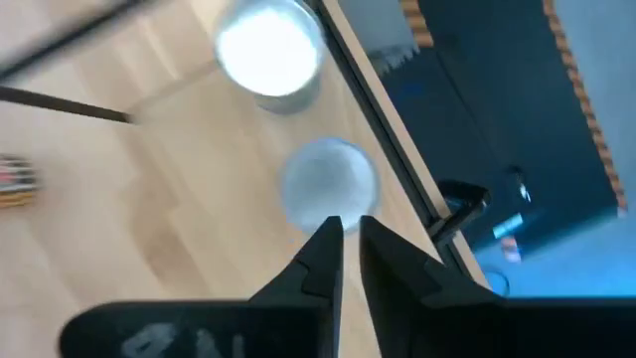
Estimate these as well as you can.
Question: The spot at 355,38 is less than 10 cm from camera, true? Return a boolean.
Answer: false

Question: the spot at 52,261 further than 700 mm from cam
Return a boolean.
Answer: false

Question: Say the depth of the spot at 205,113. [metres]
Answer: around 0.306 m

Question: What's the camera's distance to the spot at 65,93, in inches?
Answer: around 13.6 in

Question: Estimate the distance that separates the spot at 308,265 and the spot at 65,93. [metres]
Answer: around 0.403 m

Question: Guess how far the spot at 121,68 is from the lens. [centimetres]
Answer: around 34.3 cm

